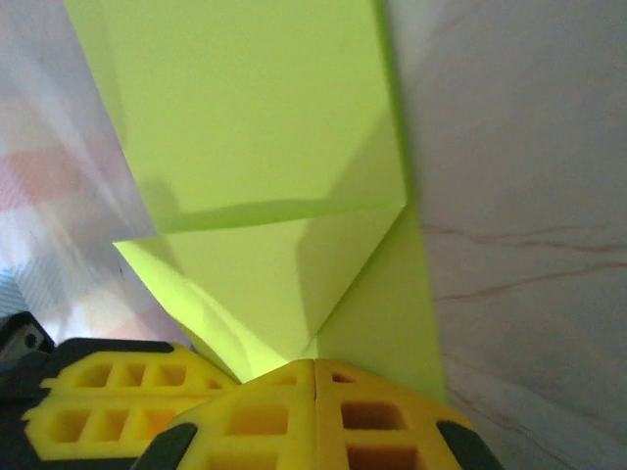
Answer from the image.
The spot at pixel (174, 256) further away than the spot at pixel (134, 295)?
no
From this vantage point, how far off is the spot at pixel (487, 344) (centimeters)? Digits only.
6.1
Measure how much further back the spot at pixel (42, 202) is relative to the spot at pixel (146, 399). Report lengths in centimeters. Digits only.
12.3
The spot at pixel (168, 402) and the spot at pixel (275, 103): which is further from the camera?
spot at pixel (168, 402)
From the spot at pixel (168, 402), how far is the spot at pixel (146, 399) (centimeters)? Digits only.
0.7
